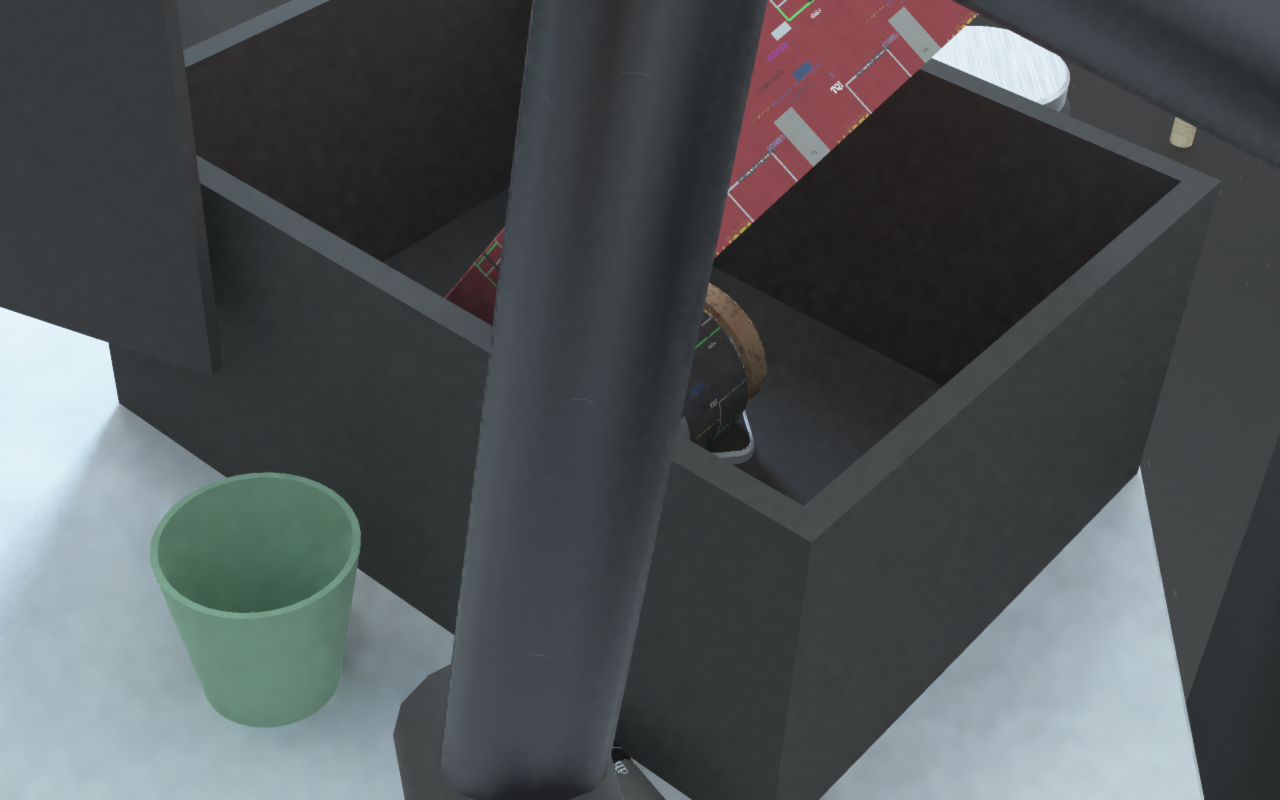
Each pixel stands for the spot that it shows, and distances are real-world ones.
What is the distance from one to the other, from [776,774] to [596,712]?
0.256 meters

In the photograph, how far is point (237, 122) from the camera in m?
0.891

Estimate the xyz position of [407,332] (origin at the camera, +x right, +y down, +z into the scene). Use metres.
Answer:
(-0.090, -0.026, 0.733)

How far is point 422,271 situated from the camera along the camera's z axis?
1.020m

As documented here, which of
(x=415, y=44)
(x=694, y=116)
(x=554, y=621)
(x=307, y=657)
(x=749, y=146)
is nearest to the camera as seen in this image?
(x=694, y=116)

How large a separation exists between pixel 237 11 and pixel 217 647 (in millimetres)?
1930

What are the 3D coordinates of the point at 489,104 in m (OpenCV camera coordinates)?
(-0.082, -0.161, 1.036)

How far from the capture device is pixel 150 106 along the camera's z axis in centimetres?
72.0

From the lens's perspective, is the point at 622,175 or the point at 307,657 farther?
the point at 307,657

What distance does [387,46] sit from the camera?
3.114 feet

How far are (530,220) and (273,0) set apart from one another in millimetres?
2279

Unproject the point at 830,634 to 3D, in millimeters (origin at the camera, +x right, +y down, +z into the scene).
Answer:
(69, 85, 688)

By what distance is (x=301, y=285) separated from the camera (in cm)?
76.7

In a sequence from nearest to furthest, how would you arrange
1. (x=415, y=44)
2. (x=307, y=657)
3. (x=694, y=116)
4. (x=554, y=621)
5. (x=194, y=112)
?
(x=694, y=116) < (x=554, y=621) < (x=307, y=657) < (x=194, y=112) < (x=415, y=44)

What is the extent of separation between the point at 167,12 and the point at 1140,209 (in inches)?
16.60

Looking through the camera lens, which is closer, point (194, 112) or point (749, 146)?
point (749, 146)

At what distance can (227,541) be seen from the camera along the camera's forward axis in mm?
791

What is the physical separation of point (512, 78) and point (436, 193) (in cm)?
7.6

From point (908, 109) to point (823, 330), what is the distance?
14.7 centimetres

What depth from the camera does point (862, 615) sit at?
0.706 meters

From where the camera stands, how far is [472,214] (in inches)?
41.84

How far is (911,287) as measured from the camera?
0.946m
